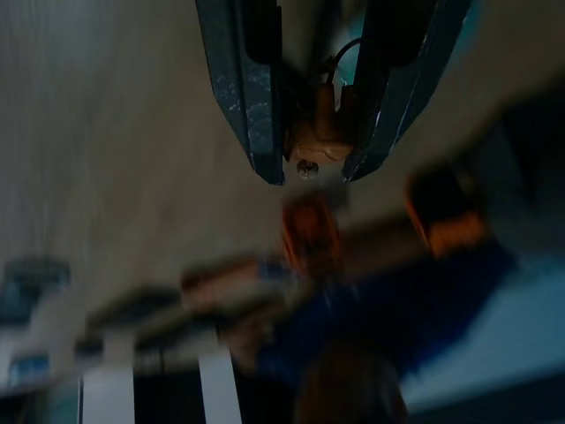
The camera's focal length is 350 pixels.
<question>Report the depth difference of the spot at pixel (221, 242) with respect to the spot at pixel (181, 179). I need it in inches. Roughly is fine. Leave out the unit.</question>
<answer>6</answer>
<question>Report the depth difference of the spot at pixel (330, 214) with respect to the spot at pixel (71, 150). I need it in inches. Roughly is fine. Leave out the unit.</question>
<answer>6</answer>
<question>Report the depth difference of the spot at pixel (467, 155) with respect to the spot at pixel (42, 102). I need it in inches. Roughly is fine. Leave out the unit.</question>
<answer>8</answer>
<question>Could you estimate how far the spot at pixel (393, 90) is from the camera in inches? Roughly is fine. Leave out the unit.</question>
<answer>3</answer>
